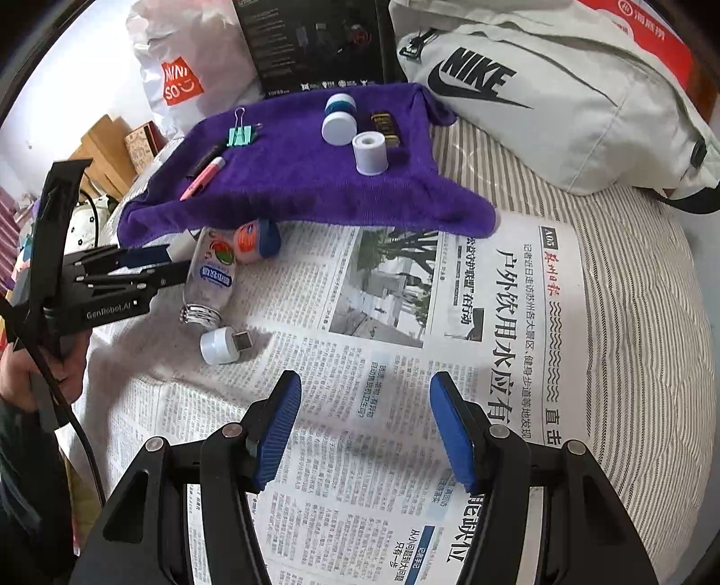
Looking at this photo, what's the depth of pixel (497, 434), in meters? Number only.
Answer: 0.071
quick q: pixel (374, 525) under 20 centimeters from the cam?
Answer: Yes.
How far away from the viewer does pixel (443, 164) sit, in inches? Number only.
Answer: 9.2
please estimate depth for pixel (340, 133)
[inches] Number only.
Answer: 9.5
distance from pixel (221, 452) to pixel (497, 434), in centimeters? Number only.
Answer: 8.1
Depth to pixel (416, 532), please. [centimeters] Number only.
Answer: 11.4
